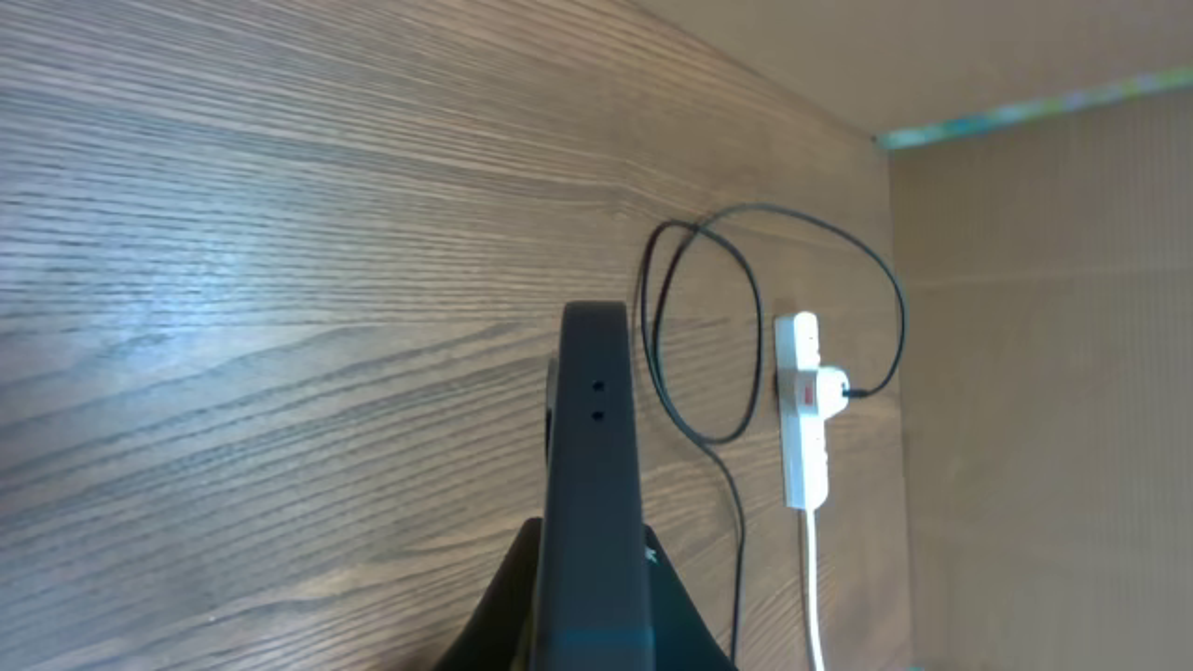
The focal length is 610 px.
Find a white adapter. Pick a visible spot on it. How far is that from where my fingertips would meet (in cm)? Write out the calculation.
Where the fingertips would meet: at (592, 550), depth ≈ 9.5 cm
White adapter: at (813, 383), depth ≈ 60.6 cm
Ahead = object depth − fingertip depth = 60.6 − 9.5 = 51.1 cm
Right of the fingertips ≈ 21.6 cm
Down from the fingertips ≈ 1.3 cm
Total distance = √(ahead² + right² + down²) = √(51.1² + 21.6² + 1.3²) = 55.5 cm
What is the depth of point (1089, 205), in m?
0.769
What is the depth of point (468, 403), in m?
0.360
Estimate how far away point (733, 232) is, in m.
0.590
